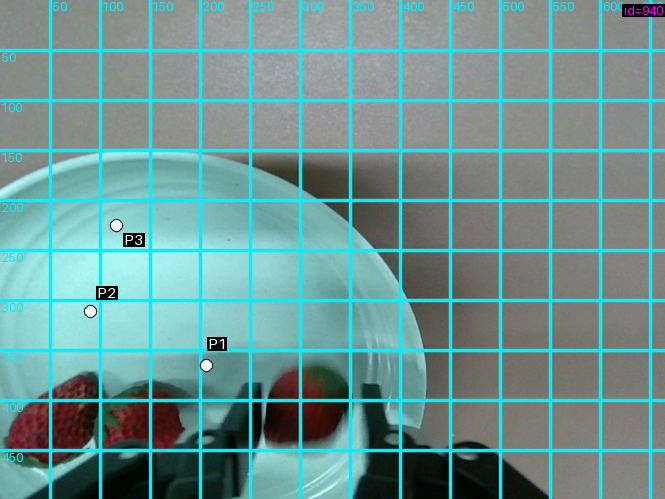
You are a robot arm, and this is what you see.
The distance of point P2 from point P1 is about 0.055 m.
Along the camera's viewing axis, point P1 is 0.184 m out.
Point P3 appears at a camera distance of 0.162 m.
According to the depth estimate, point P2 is 0.174 m from the camera.
